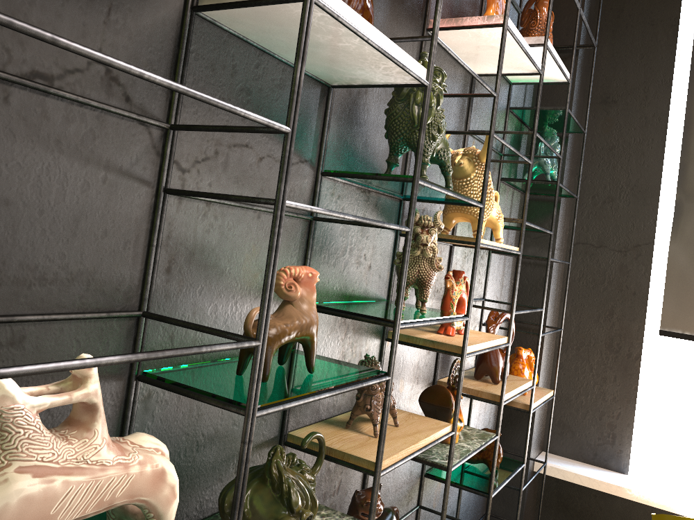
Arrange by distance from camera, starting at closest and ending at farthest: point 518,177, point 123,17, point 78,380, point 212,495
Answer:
point 78,380
point 123,17
point 212,495
point 518,177

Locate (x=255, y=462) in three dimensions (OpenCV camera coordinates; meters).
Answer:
(-0.21, 0.47, 1.46)

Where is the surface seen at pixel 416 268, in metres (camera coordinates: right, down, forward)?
(0.18, 0.02, 1.61)

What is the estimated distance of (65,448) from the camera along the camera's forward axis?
796 mm

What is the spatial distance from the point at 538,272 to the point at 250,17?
248 cm

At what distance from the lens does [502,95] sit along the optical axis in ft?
8.91

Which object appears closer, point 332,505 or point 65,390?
point 65,390

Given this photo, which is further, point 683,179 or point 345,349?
point 683,179

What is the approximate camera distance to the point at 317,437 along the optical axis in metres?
1.41

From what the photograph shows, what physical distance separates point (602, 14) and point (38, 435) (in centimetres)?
357

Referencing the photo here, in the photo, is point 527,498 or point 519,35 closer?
point 519,35

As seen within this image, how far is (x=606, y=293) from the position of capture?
3333mm

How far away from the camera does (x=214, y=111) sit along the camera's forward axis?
3.89 ft

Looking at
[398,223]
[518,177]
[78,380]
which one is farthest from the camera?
[518,177]

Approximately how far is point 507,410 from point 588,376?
50 cm

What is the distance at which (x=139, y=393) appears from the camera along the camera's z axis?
3.66 feet

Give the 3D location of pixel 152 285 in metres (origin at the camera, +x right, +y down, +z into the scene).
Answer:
(-0.35, 0.04, 1.10)

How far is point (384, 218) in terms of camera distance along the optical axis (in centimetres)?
187

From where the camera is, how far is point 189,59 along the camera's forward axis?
43.8 inches

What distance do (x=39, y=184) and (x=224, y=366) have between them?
1.68 ft

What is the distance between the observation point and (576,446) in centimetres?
339

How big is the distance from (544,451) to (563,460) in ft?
0.40

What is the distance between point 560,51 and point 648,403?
2.00 metres
